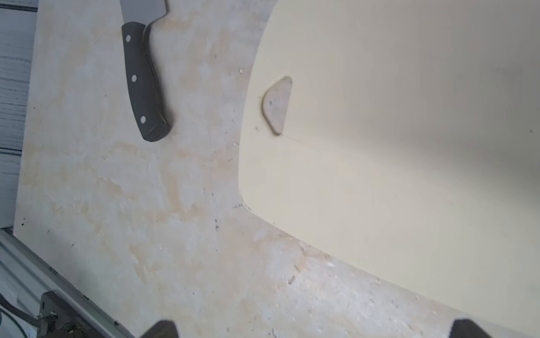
> If you stretched a string from the surface at (183, 332) straight to the surface at (93, 101), how long would it be in metres?
~0.295 m
> what is distance between the surface at (4, 131) and the surface at (418, 91)
Report lengths in metres.
~0.669 m
> Determine whether the surface at (4, 131) is located at a distance greater than 1 m from the camera. Reply YES or NO.
NO
> Estimate the camera's range to the surface at (183, 332). Report lengths in metres.
~0.325 m
> How far back from the lens is the surface at (93, 101) in metres?
~0.415 m
> Find the depth of the surface at (472, 42). Report lengths in metres.
~0.158 m
> the surface at (262, 240) or the surface at (418, 91) nearer to camera
The surface at (418, 91)
> What depth would a depth sensor at the camera report for the surface at (507, 131) in metres?
~0.150 m
